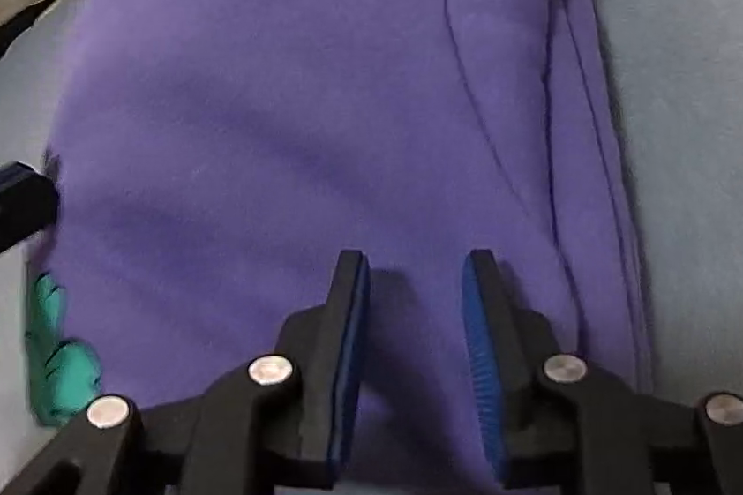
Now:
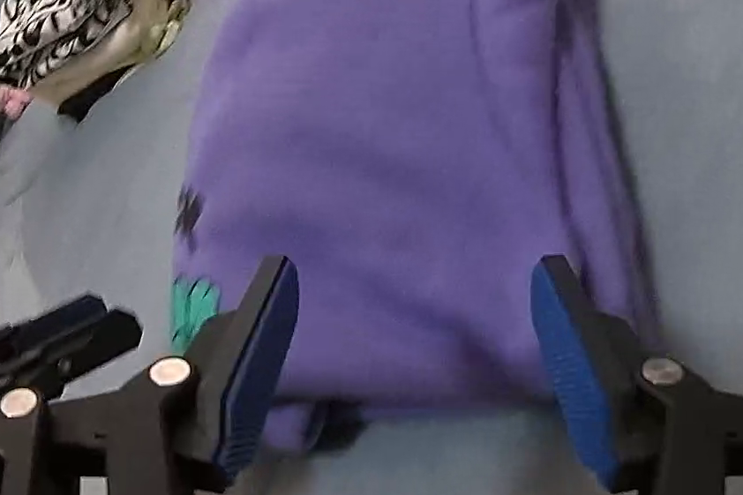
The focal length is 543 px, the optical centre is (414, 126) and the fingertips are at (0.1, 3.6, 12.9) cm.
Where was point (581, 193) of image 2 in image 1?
[573, 206]
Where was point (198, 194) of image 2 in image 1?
[56, 156]
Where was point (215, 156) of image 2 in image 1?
[81, 107]
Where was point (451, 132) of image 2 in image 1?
[398, 97]
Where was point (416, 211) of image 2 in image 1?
[341, 195]
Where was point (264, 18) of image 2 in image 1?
out of view
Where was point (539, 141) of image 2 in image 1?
[521, 120]
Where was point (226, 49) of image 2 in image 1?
out of view
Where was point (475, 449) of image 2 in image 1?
out of view
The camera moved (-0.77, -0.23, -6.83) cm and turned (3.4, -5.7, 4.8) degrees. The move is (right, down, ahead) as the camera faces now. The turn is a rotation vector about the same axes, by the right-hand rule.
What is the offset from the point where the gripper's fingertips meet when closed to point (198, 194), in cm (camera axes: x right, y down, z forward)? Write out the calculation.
In image 1: (56, 156)
Lens distortion: too large to triangulate
Depth ~ 23.4 cm
Right of the camera ~ -9.9 cm
Down from the camera ~ 3.1 cm
Offset = (right, down, depth) - fingertips = (-9.9, 3.1, 23.4) - (0.1, 3.6, 12.9) = (-10.0, -0.5, 10.5) cm
If I closed now, would that point be between the fingertips? no
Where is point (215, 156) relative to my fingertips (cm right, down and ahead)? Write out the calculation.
In image 1: (81, 107)
Lens distortion: too large to triangulate
Depth ~ 23.6 cm
Right of the camera ~ -9.1 cm
Down from the camera ~ 1.4 cm
Offset = (right, down, depth) - fingertips = (-9.1, 1.4, 23.6) - (0.1, 3.6, 12.9) = (-9.2, -2.2, 10.7) cm
If I closed now, would that point be between the fingertips? no
